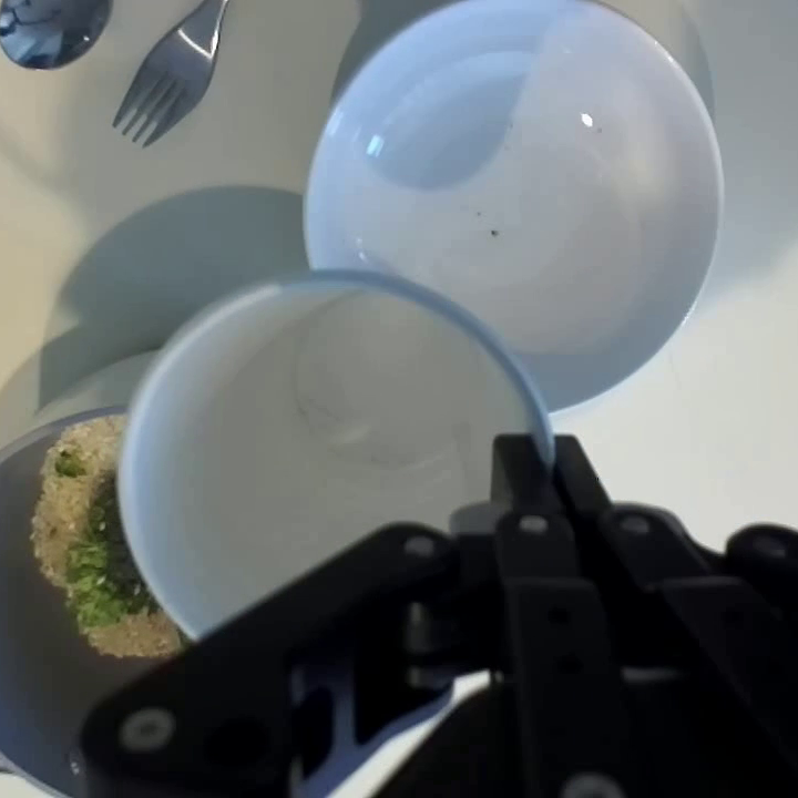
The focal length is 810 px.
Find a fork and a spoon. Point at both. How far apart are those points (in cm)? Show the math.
Fork: pixel (175, 70), depth ≈ 36.8 cm
Spoon: pixel (38, 40), depth ≈ 34.1 cm
Offset in the image plane ≈ 5.0 cm
Depth offset = 36.8 - 34.1 = 2.7 cm
Total distance = √(offset in the image plane² + depth offset²) = √(5.0² + 2.7²) = 5.7 cm
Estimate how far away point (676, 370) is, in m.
0.425
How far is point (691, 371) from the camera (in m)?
0.426
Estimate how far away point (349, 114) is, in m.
0.336
